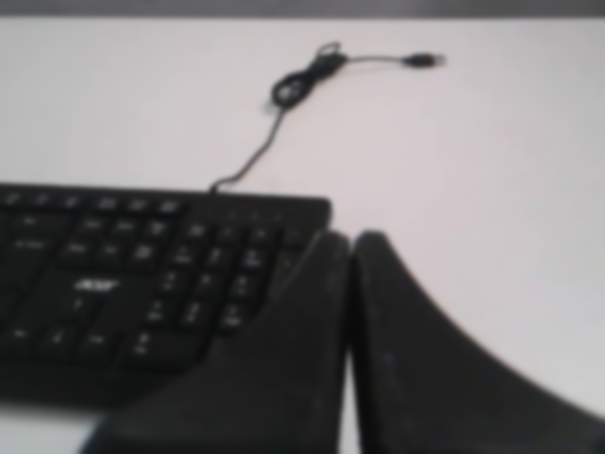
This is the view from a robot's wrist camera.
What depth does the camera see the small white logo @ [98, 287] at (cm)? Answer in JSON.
{"answer_cm": 29.9}
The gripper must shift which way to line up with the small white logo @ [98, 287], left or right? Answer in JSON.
{"answer": "left"}
